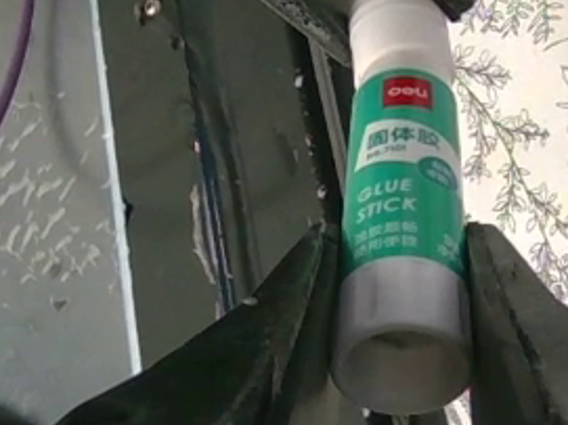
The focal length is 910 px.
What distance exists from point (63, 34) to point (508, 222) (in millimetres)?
298

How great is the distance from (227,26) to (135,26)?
6.7 cm

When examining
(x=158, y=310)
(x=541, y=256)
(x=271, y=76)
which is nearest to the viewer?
(x=541, y=256)

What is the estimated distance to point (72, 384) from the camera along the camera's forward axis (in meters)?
0.46

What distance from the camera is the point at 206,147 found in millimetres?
406

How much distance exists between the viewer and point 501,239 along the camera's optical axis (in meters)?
0.13

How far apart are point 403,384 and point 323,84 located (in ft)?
0.83

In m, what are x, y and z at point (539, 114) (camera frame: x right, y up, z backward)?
(0.085, 0.033, -0.291)

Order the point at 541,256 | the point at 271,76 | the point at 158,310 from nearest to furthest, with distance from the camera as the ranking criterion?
the point at 541,256, the point at 271,76, the point at 158,310

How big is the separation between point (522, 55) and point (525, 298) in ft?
0.69

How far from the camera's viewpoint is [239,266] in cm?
38.5

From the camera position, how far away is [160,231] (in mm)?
421

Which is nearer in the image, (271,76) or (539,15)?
(539,15)

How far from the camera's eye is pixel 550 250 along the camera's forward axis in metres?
0.28

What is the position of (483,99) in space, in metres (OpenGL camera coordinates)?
(0.070, 0.039, -0.308)

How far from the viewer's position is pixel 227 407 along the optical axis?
7.8 centimetres

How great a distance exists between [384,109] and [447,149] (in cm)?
1.3

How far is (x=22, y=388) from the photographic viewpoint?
1.605ft

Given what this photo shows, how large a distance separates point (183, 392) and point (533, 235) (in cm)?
22.5

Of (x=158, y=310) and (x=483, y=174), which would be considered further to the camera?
(x=158, y=310)

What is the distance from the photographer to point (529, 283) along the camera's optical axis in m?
0.11

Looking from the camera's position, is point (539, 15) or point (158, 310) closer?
point (539, 15)

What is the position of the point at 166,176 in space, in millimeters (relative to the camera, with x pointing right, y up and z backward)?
(-51, 17, -422)
